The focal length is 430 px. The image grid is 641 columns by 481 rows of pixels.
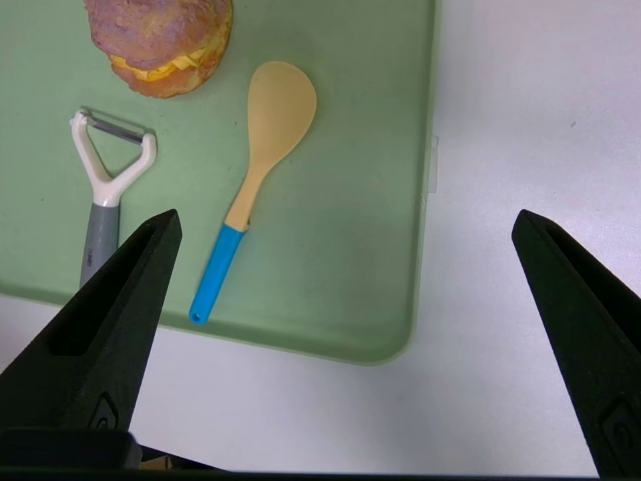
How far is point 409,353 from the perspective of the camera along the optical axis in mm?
277

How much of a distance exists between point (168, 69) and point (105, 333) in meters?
0.19

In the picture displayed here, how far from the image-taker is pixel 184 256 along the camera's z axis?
12.07 inches

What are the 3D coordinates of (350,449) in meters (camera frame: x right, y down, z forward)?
(0.022, 0.153, 0.316)

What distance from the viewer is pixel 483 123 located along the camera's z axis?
0.23m

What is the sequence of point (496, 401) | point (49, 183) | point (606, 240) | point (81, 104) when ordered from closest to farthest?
point (606, 240)
point (496, 401)
point (81, 104)
point (49, 183)

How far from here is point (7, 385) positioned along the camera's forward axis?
6.5cm

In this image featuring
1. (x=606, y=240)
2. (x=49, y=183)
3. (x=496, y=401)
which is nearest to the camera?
(x=606, y=240)

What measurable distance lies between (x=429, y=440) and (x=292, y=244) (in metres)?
0.16

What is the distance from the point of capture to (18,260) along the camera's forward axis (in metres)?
0.36

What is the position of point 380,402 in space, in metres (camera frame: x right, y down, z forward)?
(0.041, 0.110, 0.295)

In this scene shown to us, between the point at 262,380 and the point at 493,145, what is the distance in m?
0.22

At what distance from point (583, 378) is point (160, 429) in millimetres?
374

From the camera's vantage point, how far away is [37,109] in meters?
0.31

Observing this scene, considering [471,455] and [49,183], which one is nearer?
[471,455]

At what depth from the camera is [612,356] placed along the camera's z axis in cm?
7.7

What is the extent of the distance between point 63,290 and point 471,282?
32.1 cm

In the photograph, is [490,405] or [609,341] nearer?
[609,341]

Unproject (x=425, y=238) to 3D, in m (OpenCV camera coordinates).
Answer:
(0.061, -0.001, 0.253)

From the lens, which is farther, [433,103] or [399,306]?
[399,306]

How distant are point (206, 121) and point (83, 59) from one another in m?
0.10

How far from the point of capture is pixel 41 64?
295 mm

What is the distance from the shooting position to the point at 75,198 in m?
0.32
